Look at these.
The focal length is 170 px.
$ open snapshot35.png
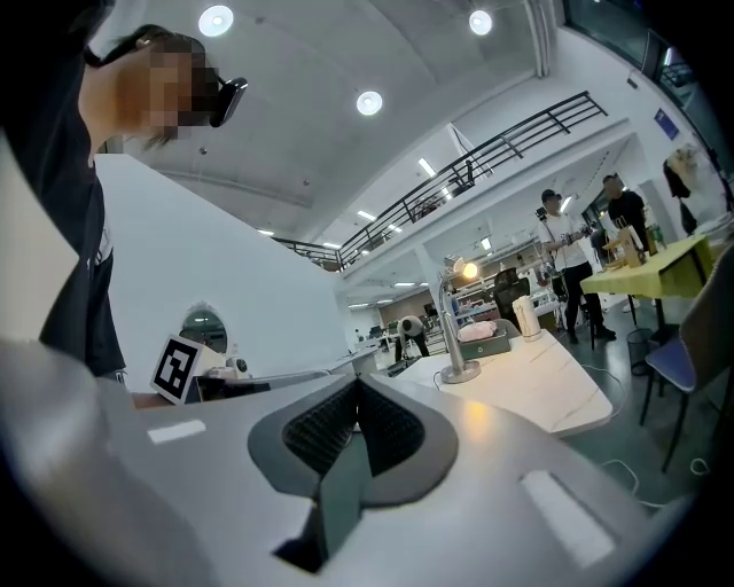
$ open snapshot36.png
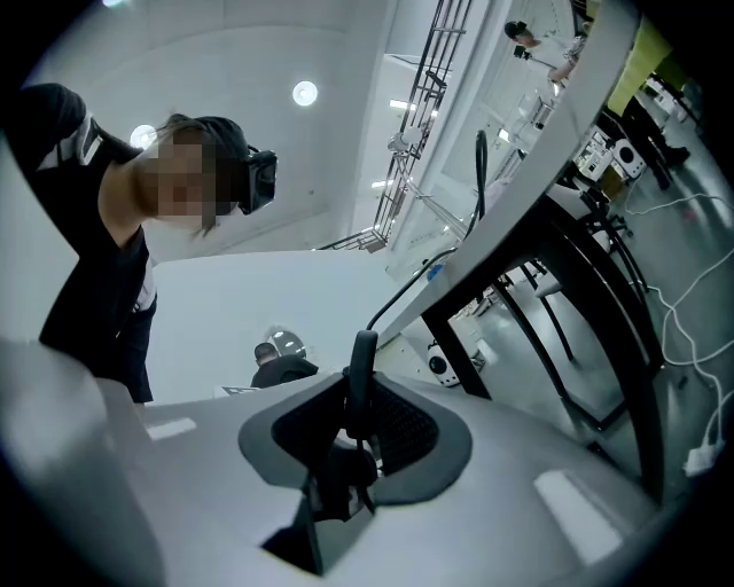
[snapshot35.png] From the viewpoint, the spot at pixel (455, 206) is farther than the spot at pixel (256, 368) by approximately 4.2 ft.
